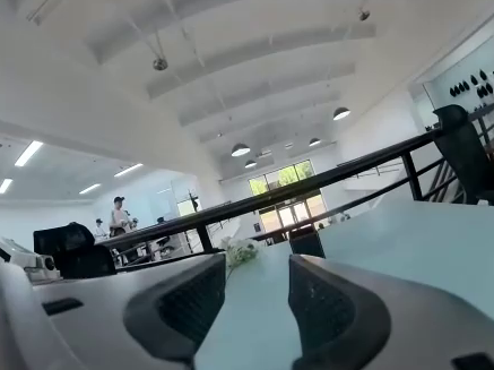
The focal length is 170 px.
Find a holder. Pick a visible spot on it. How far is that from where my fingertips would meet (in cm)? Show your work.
Where the fingertips would meet: at (241, 249), depth ≈ 10.7 cm
Holder: at (308, 241), depth ≈ 46.3 cm
Ahead = object depth - fingertip depth = 46.3 - 10.7 = 35.6 cm
Right of the fingertips ≈ 16.9 cm
Down from the fingertips ≈ 15.9 cm
Total distance = √(ahead² + right² + down²) = √(35.6² + 16.9² + 15.9²) = 42.5 cm
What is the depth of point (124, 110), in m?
2.635
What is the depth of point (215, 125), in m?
5.506
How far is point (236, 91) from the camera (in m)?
4.426
